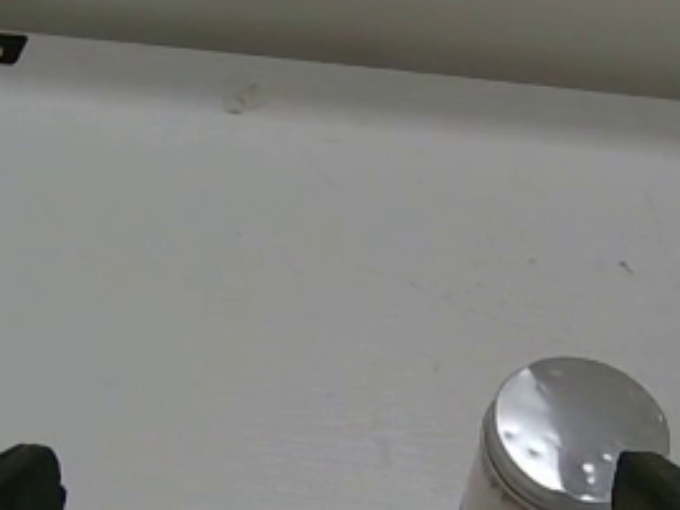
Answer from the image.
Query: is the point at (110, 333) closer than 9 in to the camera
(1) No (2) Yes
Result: 1
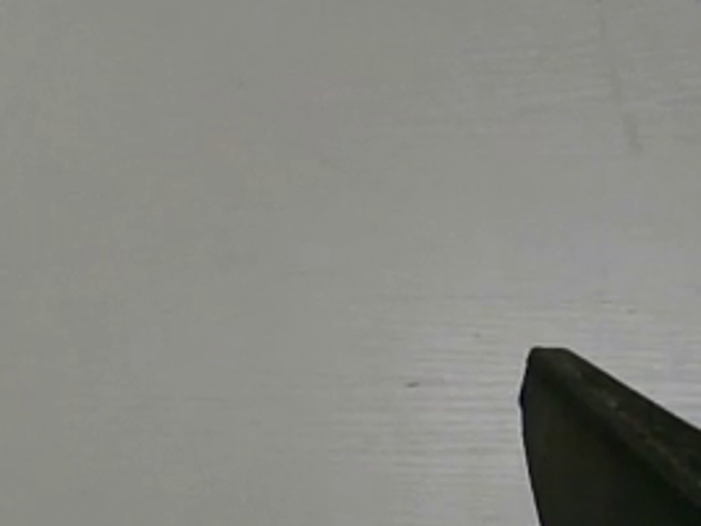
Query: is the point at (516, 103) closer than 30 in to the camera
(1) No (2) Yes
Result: 2
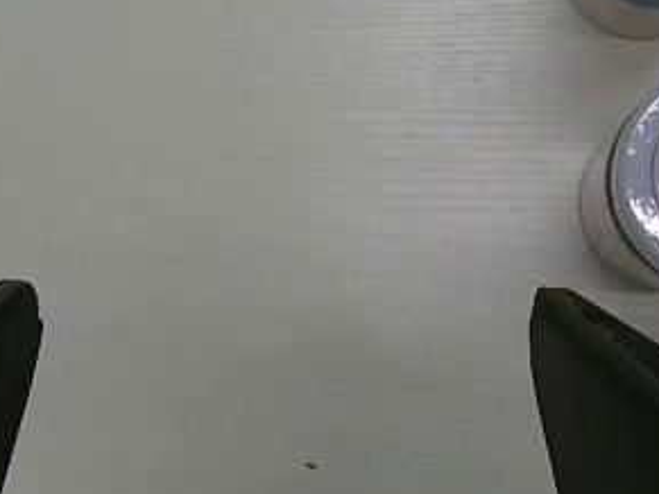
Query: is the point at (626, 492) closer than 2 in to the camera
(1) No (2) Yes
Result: 1
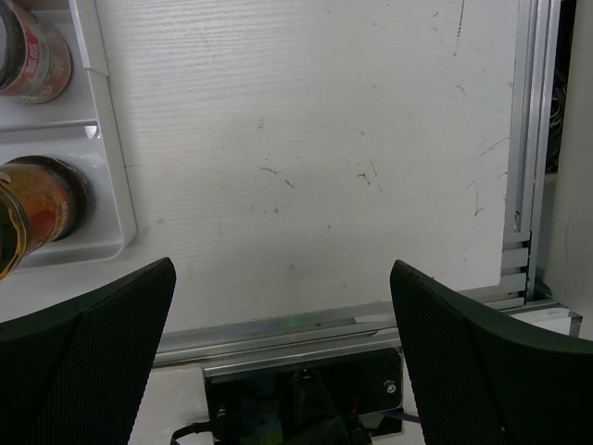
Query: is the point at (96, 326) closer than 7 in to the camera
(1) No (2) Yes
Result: 2
